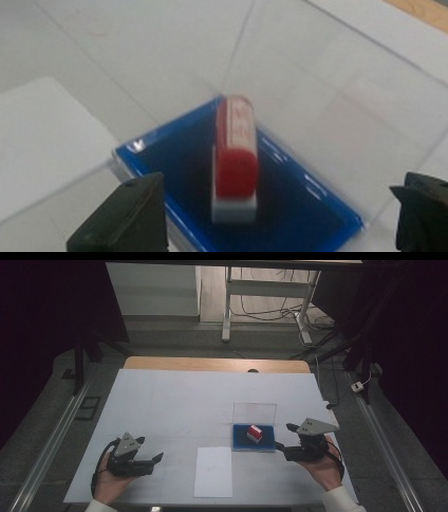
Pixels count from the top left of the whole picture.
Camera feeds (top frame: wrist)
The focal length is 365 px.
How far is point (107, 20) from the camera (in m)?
0.335
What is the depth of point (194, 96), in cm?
28.2
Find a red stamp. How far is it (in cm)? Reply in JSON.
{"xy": [234, 155], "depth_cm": 16.4}
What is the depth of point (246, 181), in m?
0.177
